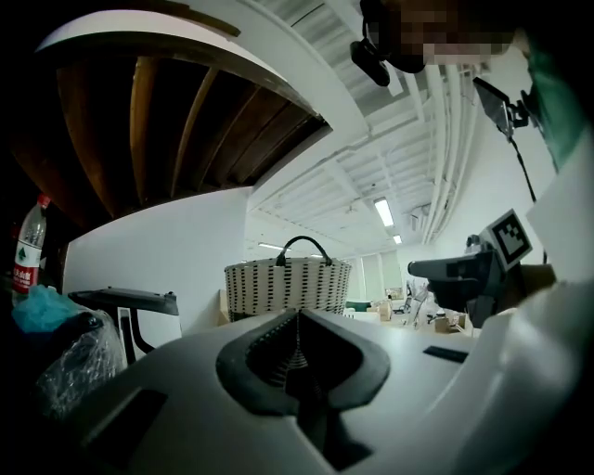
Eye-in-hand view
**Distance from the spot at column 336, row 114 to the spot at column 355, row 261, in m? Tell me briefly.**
Roughly 5.28 m in a straight line.

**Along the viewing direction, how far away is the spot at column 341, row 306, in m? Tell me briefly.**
Approximately 0.39 m.

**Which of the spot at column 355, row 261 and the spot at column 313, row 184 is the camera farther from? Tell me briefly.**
The spot at column 355, row 261, I'd say.

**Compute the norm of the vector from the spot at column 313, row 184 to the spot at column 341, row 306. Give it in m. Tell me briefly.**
approx 2.02 m

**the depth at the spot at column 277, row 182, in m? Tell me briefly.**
That's 1.72 m.

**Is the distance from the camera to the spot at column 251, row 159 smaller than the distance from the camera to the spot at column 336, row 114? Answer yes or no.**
no

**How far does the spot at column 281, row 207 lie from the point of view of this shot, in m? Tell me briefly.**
2.78 m or so.

